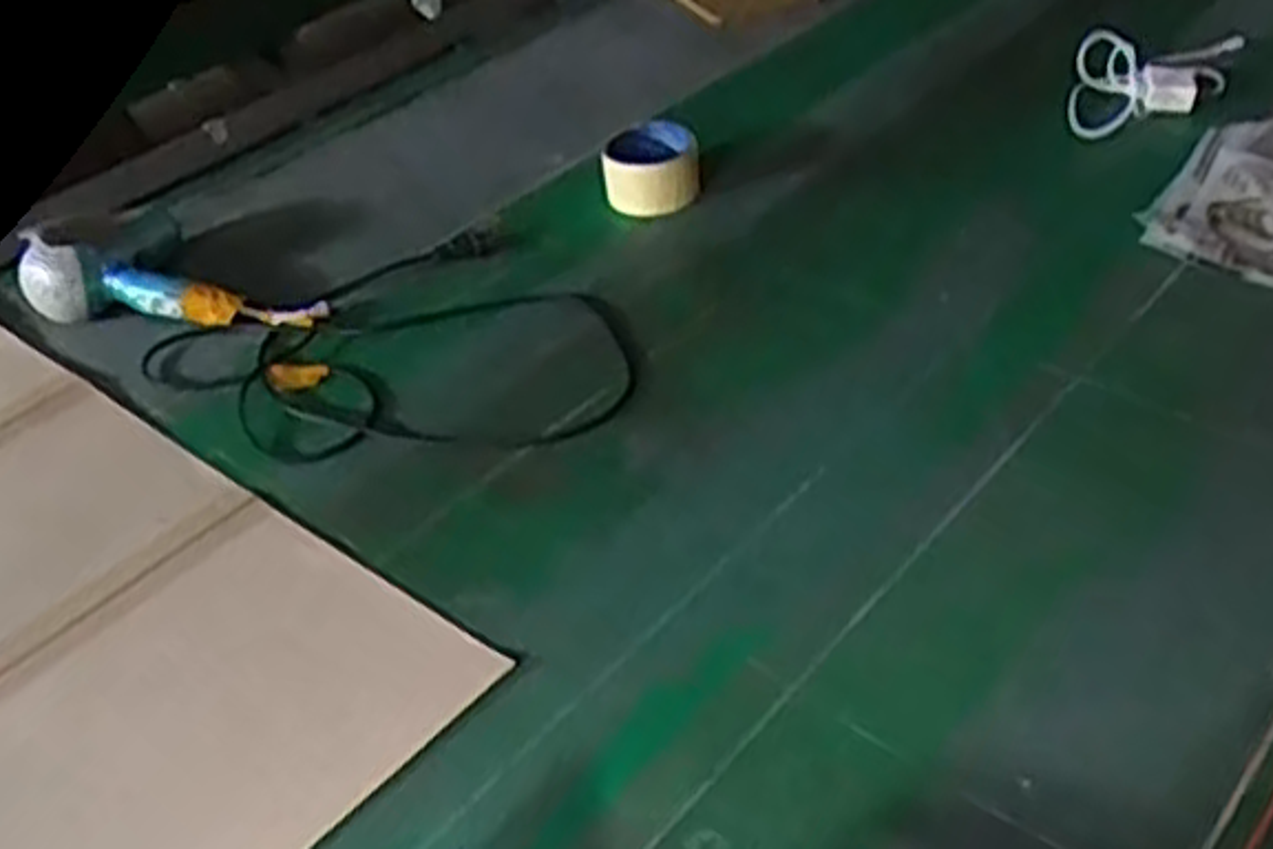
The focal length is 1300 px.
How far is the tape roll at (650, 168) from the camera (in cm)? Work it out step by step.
Edges: (601, 168), (700, 168)
Real size ≈ 8.9 cm
Size in pixels = 700 − 601 = 99 px
Distance = focal length × real size / size in pixels = 1300 × 8.9 / 99 = 116.9 cm
